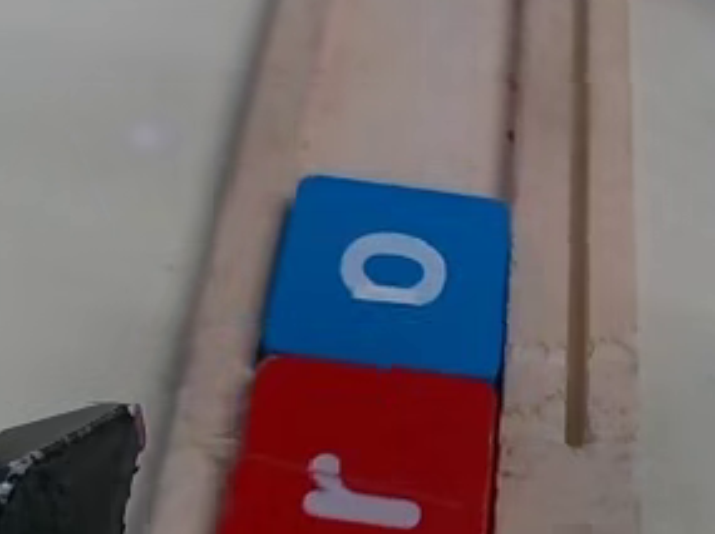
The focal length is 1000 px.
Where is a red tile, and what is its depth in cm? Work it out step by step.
Pixel: (360, 482)
Opposite edges: (232, 475), (491, 508)
Size in pixels = sqrt((491 - 232)**2 + (508 - 475)**2) = 261 px
Physical size ~ 3.1 cm
Distance from the camera = focal length * physical size / size in pixels = 1000 * 3.1 / 261 = 11.9 cm
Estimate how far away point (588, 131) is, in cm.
15.6
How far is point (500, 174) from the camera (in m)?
0.15
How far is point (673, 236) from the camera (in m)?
0.15
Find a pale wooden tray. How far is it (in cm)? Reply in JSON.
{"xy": [445, 51], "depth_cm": 16.3}
